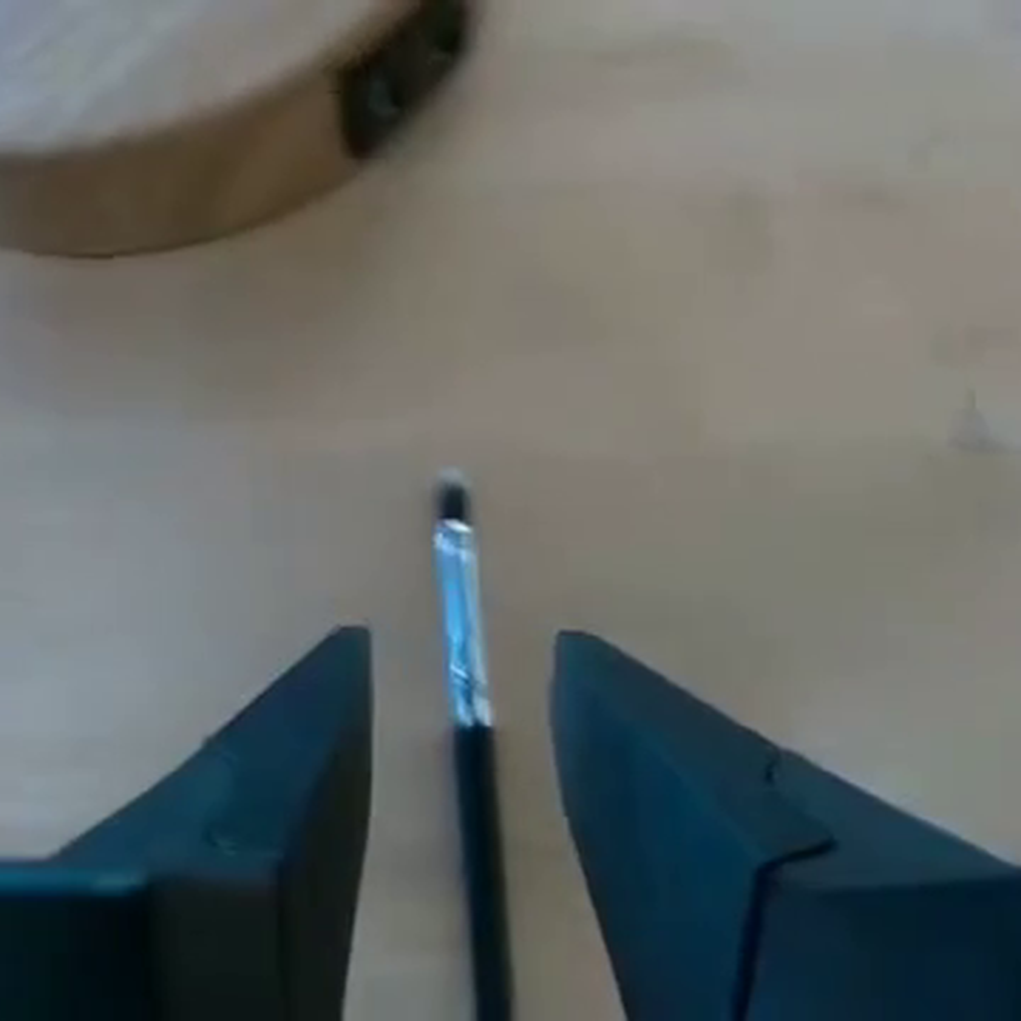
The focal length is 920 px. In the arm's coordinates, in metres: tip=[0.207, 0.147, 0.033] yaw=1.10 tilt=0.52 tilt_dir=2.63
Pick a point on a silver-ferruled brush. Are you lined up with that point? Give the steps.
Silver-ferruled brush: at (463, 608)
Where the gripper would land: (453, 679)
Error right in the picture ≈ 0.002 m
Error up in the picture ≈ 0.011 m
Picture right, in the arm's axes = (cos(yaw), sin(yaw)) = (cos(1.10), sin(1.10)) = (0.454, 0.891)
Picture up, in the arm's axes = (-sin(yaw), cos(yaw)) = (-0.891, 0.454)
Move = error right · picture right + error up · picture up = 0.002 · (0.454, 0.891) + 0.011 · (-0.891, 0.454) = (-0.009, 0.007) m
Target = tip + move = (0.207, 0.147) + (-0.009, 0.007) = (0.198, 0.154) m
Distance to move = √((-0.009)² + 0.007²) = 0.011 m
Lined up (within 0.02 m)? 0.011 < 0.02, so yes
